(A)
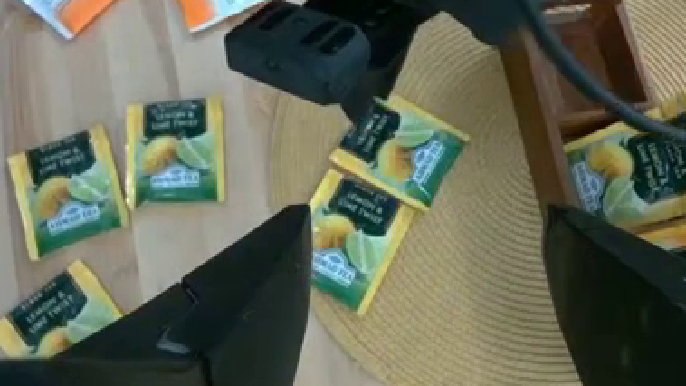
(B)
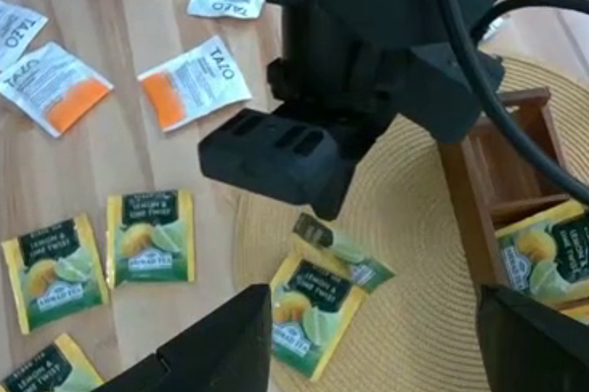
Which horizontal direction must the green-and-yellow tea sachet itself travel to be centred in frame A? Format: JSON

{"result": "right"}

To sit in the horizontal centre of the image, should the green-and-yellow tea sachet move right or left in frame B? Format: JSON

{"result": "right"}

